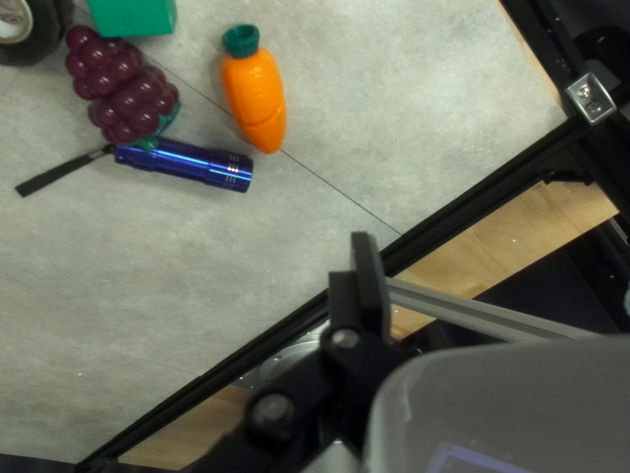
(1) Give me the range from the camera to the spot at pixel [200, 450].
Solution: Roughly 28.5 in.
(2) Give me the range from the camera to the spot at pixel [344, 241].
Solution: Roughly 16.5 in.
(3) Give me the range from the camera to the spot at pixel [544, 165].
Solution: Roughly 13.8 in.
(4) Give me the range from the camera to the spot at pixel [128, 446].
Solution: Roughly 25.2 in.
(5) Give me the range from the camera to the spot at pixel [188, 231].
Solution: Roughly 15.3 in.
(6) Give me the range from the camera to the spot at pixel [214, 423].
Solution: Roughly 25.9 in.
